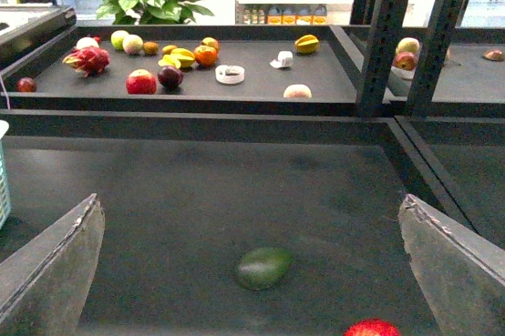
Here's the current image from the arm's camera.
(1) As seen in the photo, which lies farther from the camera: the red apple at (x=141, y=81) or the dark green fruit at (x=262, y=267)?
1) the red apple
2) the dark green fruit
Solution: 1
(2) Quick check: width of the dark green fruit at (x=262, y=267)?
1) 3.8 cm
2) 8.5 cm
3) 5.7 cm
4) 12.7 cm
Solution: 3
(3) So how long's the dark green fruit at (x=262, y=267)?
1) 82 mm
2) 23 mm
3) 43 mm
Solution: 1
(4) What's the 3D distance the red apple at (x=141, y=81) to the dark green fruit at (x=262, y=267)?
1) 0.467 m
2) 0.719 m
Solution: 2
